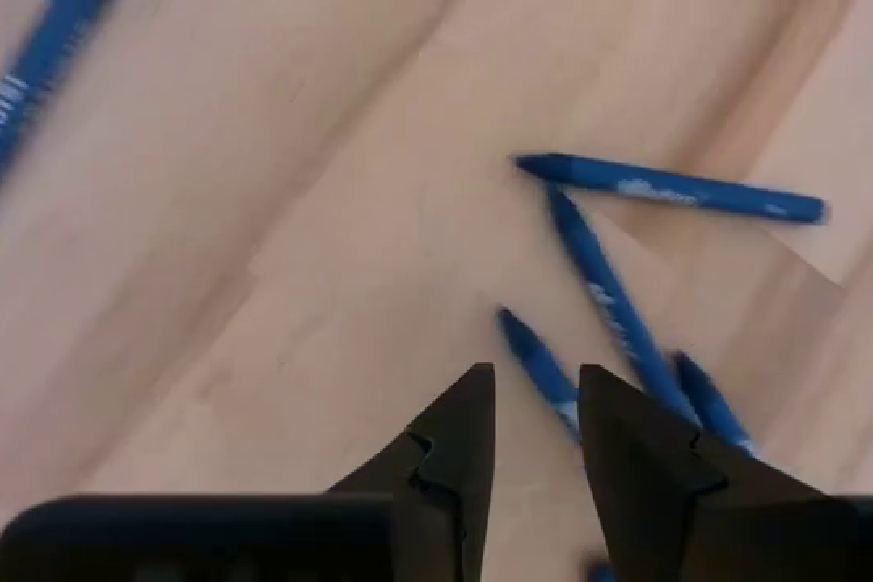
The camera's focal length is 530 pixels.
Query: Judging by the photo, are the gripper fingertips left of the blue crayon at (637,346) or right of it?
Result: left
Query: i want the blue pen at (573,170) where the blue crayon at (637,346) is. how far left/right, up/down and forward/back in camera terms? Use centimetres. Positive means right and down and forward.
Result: 1.7, 4.5, 0.2
